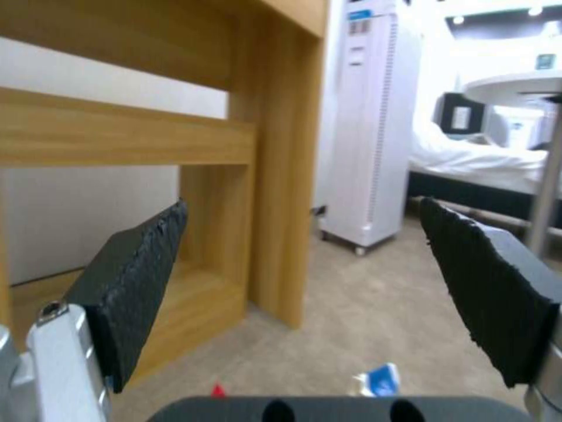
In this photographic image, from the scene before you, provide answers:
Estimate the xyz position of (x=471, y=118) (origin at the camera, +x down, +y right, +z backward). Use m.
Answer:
(-1.120, 3.104, -4.620)

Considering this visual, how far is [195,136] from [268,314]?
0.518 metres

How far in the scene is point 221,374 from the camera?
72.1cm

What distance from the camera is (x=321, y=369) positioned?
2.534 feet

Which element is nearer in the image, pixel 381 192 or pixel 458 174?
pixel 381 192

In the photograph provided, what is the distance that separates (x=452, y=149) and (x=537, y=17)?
3.862m

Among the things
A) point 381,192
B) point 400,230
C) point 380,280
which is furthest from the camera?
point 400,230

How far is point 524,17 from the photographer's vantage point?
14.769ft

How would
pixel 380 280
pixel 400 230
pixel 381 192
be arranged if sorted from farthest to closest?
1. pixel 400 230
2. pixel 381 192
3. pixel 380 280

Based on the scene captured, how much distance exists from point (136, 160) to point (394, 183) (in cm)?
146.6

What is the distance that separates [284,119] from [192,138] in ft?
0.970

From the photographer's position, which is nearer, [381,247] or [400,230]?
[381,247]

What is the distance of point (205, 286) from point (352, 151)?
98.1cm

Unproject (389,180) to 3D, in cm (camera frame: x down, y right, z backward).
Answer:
(-12.7, 60.8, -161.3)

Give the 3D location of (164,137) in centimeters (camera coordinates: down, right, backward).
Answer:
(-12.0, -26.1, -62.8)

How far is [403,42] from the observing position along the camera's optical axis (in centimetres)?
143.7

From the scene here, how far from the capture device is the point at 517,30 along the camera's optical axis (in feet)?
14.882

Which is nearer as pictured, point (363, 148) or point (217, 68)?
point (217, 68)

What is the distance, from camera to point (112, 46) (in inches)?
27.62

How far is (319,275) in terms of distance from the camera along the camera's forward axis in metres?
1.291

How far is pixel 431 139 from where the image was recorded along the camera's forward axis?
2376 mm

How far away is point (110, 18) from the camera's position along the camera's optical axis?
685 mm

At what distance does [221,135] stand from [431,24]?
4119 millimetres
